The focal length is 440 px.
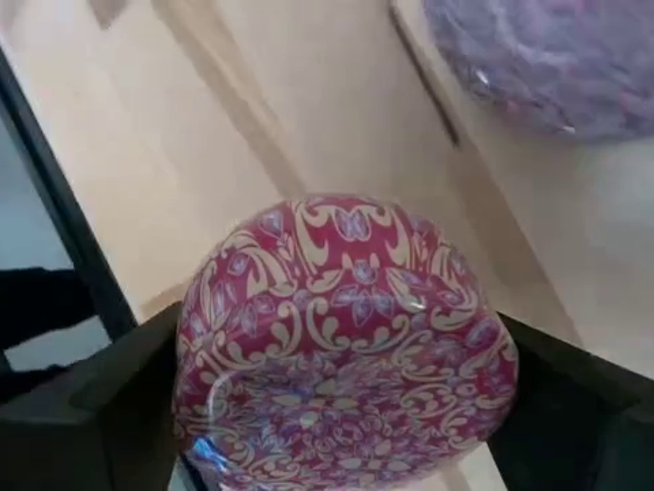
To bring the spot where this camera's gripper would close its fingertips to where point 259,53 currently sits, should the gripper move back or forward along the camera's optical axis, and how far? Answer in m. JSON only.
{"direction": "forward", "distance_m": 0.029}

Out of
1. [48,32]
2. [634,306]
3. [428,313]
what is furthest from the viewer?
[48,32]

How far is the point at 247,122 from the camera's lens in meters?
0.144

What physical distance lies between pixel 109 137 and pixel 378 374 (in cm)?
15.4

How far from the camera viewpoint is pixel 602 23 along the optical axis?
0.103m

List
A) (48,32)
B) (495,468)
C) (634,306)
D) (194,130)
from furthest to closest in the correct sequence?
1. (48,32)
2. (194,130)
3. (495,468)
4. (634,306)

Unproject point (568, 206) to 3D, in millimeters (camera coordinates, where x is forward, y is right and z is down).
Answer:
(112, 58, -9)

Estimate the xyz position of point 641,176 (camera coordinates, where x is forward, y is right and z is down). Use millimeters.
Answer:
(105, 70, -15)

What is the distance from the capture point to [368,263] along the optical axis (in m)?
0.066

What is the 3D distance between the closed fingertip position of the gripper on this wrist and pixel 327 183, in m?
0.046

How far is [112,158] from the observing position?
0.571 ft

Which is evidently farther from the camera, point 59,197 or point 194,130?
point 59,197

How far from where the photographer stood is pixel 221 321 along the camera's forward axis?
6.6cm

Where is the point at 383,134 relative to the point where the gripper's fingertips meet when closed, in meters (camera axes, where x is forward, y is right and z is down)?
(0.017, 0.015, -0.050)

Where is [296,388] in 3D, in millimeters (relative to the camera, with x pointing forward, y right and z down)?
(69, -5, 22)

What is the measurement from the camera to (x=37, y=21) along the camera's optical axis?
17.9 centimetres

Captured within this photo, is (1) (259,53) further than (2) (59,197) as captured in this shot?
No

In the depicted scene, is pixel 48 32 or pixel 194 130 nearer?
pixel 194 130

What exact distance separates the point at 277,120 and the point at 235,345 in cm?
9.4

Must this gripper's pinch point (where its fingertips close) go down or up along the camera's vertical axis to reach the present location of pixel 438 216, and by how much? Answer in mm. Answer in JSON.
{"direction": "up", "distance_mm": 27}

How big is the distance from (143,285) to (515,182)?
14.3cm

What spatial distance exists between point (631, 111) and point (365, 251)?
0.255 ft

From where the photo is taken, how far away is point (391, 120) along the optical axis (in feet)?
0.412

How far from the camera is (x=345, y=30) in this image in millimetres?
126

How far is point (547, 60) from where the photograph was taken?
108mm

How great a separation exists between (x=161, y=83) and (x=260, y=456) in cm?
13.3

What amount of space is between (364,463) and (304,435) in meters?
0.015
